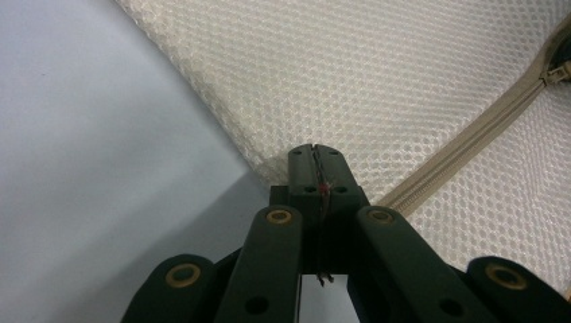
depth from camera for the slider @ (555, 72)
(A) 78 millimetres
(B) 146 millimetres
Answer:
(B)
Which is closer to where the photo was taken from, the surface at (318, 167) or the zipper @ (472, 132)?
(A) the surface at (318, 167)
(B) the zipper @ (472, 132)
Answer:
(A)
i need the depth for the surface at (463, 97)
(A) 192 millimetres
(B) 281 millimetres
(C) 132 millimetres
Answer:
(C)
Looking at this photo, would you say the surface at (345, 195) is nearer to the camera than the surface at (422, 217)?
(A) Yes
(B) No
Answer:
(A)
